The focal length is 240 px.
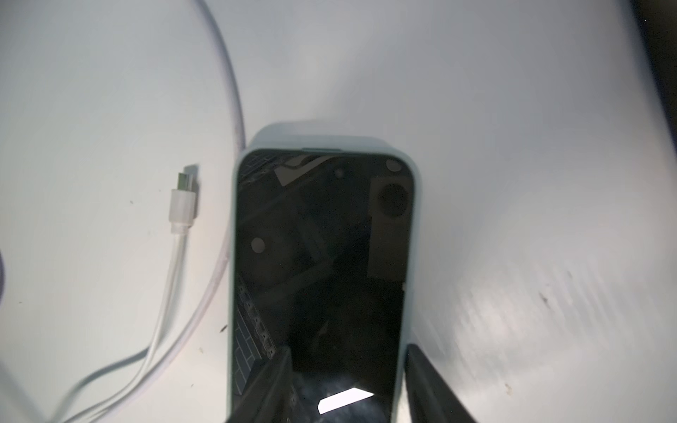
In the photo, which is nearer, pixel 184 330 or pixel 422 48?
pixel 422 48

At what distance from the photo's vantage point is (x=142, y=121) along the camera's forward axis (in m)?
0.11

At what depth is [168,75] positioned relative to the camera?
0.11 meters

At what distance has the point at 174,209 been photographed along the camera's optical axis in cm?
11.1

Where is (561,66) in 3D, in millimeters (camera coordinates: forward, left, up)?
(83, -77, 50)

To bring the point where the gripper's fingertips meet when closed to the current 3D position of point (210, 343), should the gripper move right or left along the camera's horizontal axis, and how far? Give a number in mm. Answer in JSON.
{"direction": "left", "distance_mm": 65}

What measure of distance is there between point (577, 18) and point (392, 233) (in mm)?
93

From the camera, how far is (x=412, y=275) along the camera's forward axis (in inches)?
3.86

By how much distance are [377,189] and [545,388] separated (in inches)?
3.92

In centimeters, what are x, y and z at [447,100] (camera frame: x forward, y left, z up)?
(9.0, -4.0, 4.2)

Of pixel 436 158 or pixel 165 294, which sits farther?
pixel 165 294

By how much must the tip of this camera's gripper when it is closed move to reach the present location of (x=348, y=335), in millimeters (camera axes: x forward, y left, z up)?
(0, -2, 7)

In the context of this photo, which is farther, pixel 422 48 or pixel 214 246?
pixel 214 246

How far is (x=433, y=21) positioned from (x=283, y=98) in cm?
6.3

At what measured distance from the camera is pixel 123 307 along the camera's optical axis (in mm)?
123

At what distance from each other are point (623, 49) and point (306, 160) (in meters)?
0.11

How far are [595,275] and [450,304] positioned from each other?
0.170 feet

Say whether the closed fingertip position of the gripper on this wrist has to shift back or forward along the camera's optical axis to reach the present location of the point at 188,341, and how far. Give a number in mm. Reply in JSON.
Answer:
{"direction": "forward", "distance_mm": 24}

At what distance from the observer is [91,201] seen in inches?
4.76

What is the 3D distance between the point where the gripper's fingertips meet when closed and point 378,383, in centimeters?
1.8

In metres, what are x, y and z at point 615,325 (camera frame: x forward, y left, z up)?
(0.088, -0.102, -0.037)

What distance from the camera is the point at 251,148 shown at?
0.10 metres

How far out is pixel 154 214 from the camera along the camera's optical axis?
0.12 m

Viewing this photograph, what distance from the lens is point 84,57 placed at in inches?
4.50
